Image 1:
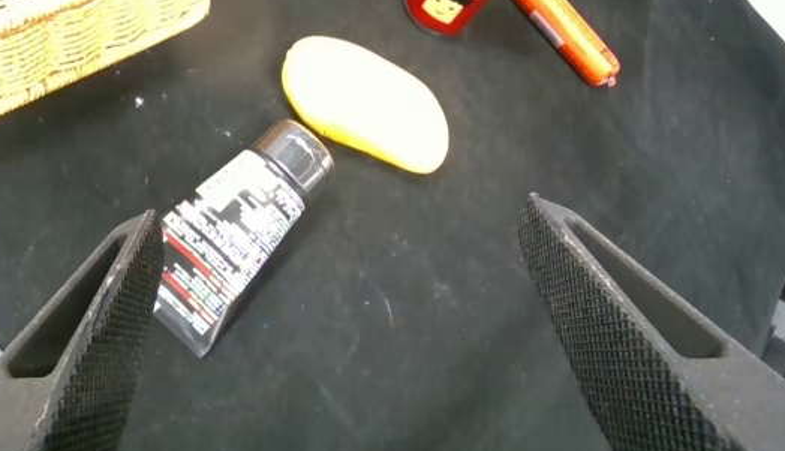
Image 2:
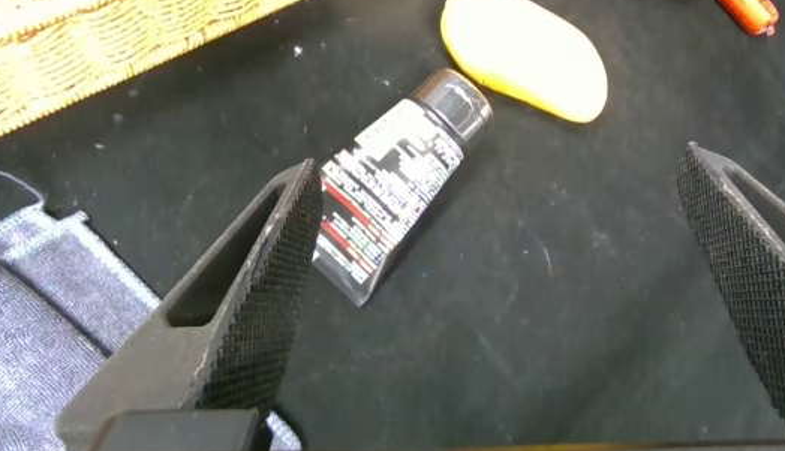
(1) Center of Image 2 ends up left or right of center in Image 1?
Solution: left
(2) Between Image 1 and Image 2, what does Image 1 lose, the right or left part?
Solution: left
